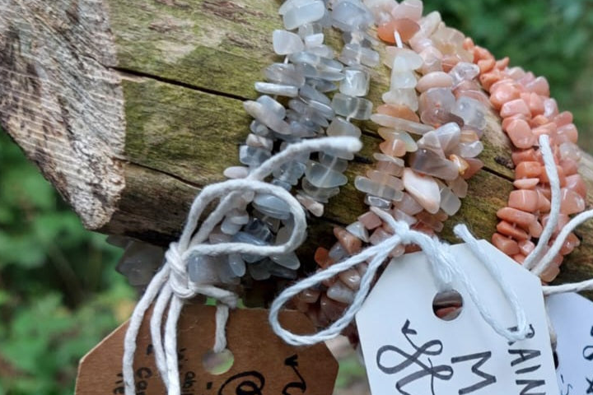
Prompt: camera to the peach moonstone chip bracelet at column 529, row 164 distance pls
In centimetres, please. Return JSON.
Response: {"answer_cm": 19.3}

